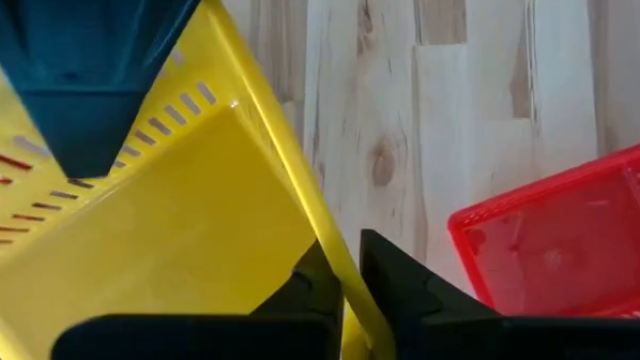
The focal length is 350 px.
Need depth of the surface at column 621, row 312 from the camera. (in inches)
Roughly 8.9 in from the viewpoint.
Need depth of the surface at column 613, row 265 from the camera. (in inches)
Roughly 9.1 in from the viewpoint.
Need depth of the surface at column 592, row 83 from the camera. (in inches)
Roughly 10.0 in from the viewpoint.
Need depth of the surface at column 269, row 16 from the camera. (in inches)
Roughly 12.3 in from the viewpoint.
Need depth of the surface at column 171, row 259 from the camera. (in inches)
Roughly 6.6 in from the viewpoint.
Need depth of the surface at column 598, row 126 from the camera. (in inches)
Roughly 9.8 in from the viewpoint.
